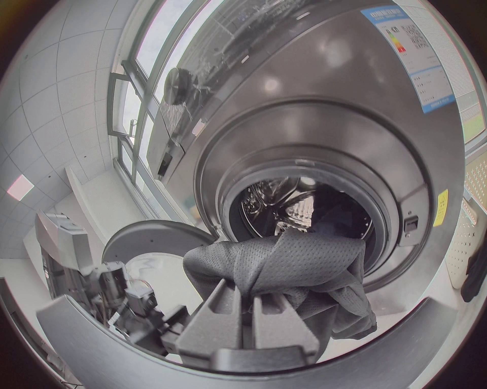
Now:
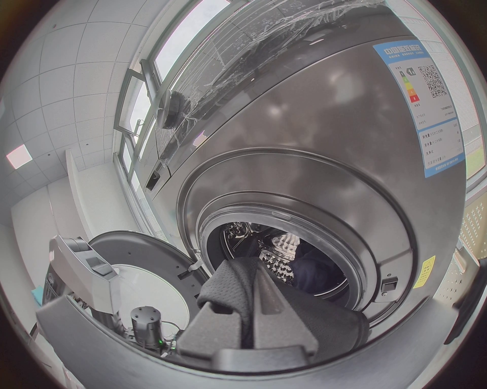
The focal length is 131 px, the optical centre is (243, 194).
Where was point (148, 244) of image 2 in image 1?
[169, 228]
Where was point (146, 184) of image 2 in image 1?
[158, 170]
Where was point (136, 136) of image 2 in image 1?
[132, 137]
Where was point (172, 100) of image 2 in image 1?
[181, 76]
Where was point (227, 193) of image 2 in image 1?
[245, 155]
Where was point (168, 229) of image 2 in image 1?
[185, 213]
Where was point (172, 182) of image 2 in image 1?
[186, 159]
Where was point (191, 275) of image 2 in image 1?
hidden
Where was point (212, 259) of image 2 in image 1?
[235, 231]
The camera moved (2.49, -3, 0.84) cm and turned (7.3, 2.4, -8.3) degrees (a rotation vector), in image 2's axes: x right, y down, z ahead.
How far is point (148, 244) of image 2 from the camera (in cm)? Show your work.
Match in image 1: (169, 228)
Lens distortion: too large to triangulate
Depth ≈ 26.3 cm
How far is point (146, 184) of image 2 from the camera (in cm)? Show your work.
Match in image 1: (158, 170)
Lens distortion: too large to triangulate
Depth ≈ 29.8 cm
